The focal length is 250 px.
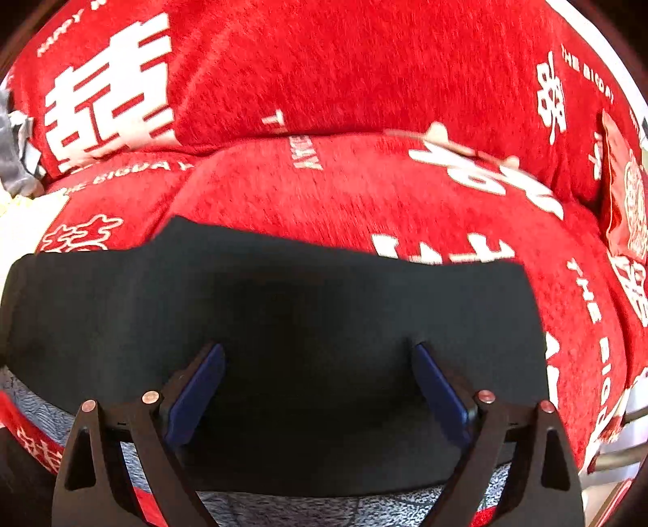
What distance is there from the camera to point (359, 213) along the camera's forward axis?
226mm

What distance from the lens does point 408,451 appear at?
9.3 centimetres

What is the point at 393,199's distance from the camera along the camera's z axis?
24.4 centimetres

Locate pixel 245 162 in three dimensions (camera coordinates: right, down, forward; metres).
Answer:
(-0.097, -0.149, 0.296)

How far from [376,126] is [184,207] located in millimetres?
294

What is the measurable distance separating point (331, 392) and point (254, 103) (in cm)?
36.8

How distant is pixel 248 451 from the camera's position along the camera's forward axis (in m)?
0.092

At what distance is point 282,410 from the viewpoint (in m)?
0.105

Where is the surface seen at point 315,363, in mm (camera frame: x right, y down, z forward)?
(-1, 43, 117)

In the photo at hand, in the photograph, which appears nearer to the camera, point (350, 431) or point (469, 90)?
point (350, 431)

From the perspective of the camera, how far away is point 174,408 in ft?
0.207

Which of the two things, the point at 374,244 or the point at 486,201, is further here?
the point at 486,201

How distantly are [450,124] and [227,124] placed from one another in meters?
0.352

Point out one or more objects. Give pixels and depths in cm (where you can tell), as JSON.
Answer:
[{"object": "plush red sofa cover", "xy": [325, 80], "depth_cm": 26.2}, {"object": "red cushion", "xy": [623, 194]}]

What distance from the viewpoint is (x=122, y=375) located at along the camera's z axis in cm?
10.1

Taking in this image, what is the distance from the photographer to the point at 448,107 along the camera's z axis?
0.911ft

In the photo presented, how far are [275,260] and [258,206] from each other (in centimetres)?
10.1
